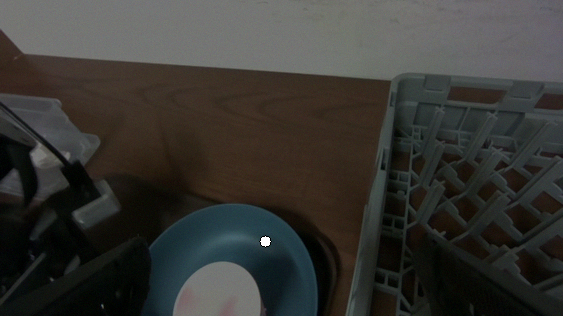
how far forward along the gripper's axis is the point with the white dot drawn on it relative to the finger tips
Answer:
Still 7.8 inches.
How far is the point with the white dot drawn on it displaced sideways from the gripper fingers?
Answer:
Estimate: 0.7 inches left.
